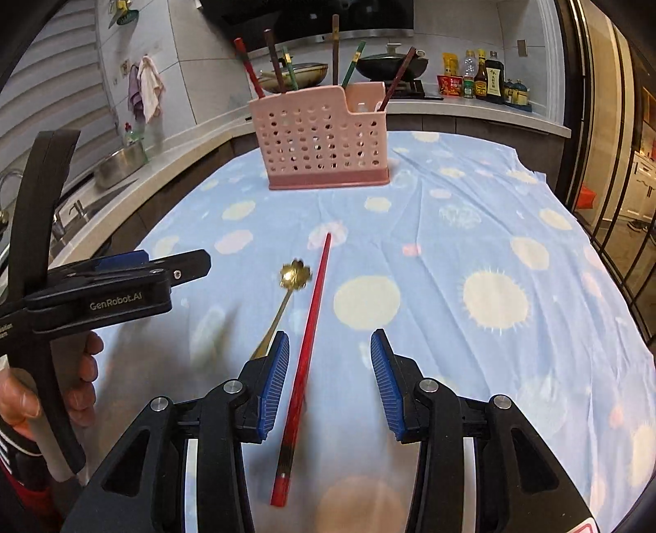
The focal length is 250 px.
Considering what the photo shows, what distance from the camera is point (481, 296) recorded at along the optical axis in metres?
0.18

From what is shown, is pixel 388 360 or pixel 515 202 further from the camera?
pixel 515 202

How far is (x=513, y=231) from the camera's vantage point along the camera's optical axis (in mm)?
227

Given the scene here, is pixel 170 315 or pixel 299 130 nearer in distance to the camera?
pixel 170 315

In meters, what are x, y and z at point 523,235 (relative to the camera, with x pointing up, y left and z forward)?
(0.045, -0.217, 0.220)

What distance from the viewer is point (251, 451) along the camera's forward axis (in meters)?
0.12

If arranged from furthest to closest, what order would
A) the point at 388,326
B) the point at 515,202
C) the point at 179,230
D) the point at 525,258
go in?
the point at 179,230, the point at 515,202, the point at 525,258, the point at 388,326

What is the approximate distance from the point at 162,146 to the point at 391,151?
3.154ft

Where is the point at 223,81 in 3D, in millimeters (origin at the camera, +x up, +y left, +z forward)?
(916, 499, 858)

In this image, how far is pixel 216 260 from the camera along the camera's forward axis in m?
0.26

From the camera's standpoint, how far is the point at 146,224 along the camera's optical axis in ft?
1.58

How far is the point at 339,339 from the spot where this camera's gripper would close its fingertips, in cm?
4.4

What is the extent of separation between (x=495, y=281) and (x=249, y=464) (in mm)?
229

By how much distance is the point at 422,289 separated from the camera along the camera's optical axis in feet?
0.63

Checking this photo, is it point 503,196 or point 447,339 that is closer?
point 447,339

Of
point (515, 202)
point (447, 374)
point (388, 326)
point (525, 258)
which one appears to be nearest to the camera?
point (447, 374)

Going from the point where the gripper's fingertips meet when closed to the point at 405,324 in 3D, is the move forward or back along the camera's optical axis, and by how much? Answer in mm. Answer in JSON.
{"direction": "forward", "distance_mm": 44}

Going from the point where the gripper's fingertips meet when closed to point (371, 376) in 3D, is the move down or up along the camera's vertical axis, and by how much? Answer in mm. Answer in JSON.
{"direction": "down", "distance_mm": 27}

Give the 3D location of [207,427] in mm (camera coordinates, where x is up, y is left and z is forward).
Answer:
(-43, 35, 57)

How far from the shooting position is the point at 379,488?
9.8 cm

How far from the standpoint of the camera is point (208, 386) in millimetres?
156

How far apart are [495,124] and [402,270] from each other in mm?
828

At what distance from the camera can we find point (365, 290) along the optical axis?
0.20 meters

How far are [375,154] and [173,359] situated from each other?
0.33 m

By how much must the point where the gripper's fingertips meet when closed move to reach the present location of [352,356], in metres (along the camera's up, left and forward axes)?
(-0.017, -0.014, 0.033)

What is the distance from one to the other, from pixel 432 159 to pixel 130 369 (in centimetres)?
51.1

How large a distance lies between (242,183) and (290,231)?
0.21m
